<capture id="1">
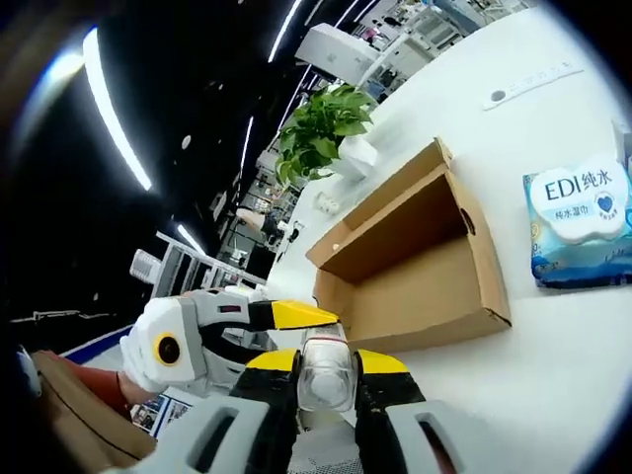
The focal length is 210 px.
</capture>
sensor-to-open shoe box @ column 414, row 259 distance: 300 millimetres.
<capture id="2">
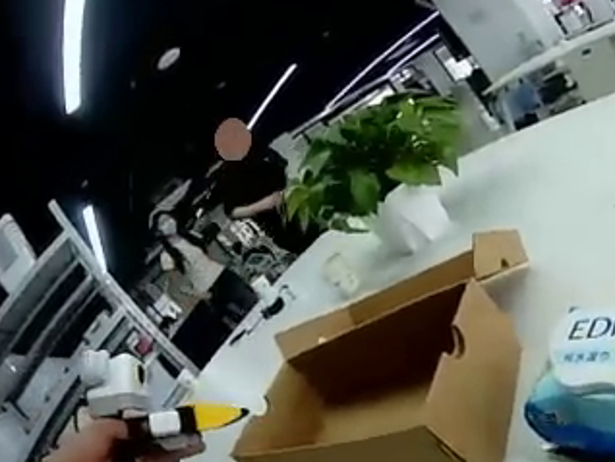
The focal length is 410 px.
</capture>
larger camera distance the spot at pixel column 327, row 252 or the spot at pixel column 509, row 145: The spot at pixel column 327, row 252.
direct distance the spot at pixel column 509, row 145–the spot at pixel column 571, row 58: 2282 millimetres.
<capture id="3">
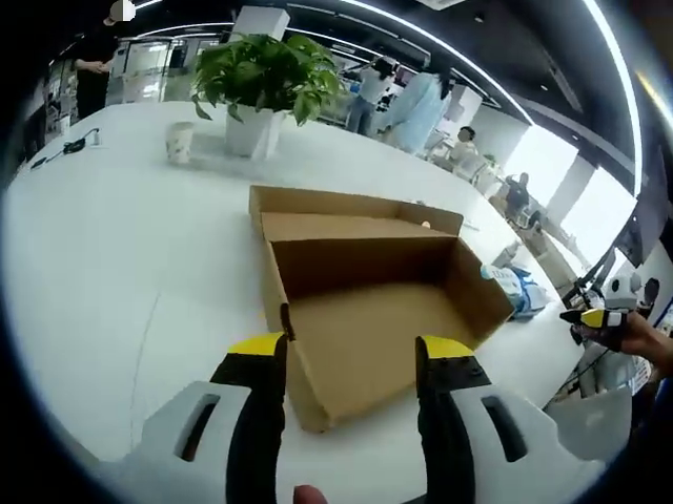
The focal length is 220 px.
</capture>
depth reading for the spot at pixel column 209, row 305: 201 millimetres.
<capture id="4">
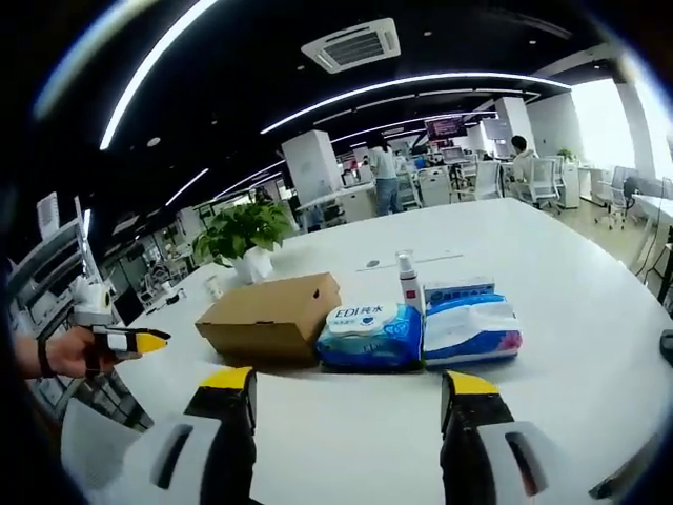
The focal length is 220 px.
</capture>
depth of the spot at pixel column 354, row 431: 211 millimetres.
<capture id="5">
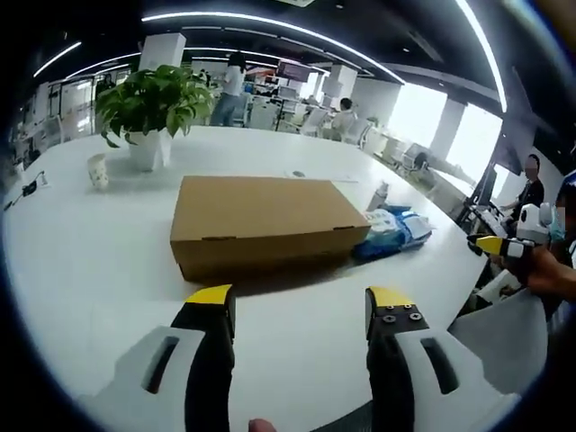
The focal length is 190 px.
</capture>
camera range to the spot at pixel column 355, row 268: 336 millimetres.
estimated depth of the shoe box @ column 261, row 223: 240 millimetres.
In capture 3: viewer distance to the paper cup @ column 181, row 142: 319 millimetres.
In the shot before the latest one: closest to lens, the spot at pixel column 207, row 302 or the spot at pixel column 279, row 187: The spot at pixel column 207, row 302.
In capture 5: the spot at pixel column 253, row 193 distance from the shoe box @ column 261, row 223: 74 millimetres.
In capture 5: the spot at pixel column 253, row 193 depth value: 295 millimetres.
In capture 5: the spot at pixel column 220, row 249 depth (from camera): 211 millimetres.
